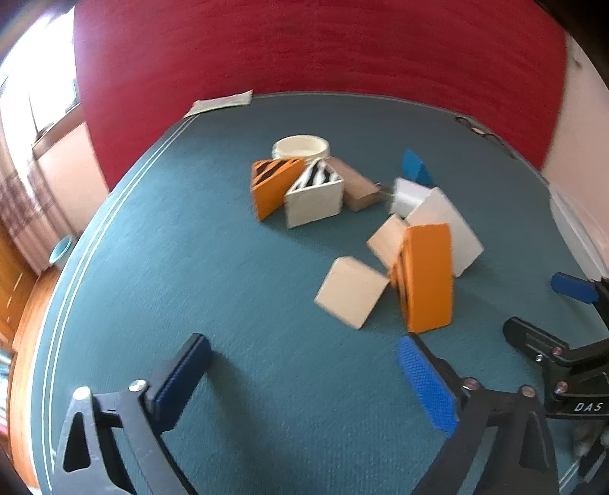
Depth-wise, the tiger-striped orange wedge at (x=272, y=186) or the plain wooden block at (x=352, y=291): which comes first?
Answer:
The plain wooden block
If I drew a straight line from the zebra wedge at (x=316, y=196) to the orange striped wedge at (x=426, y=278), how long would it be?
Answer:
Approx. 0.086 m
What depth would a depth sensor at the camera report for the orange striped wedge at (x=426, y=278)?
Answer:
Approx. 0.113 m
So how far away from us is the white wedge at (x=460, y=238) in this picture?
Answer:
Approx. 0.128 m
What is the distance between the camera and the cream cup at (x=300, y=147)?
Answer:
Approx. 0.207 m
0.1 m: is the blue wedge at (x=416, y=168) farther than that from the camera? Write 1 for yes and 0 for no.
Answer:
1
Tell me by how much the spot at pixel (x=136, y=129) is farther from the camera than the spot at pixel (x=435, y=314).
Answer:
Approx. 0.353 m
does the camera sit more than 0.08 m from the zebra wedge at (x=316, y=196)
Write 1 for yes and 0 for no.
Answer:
1
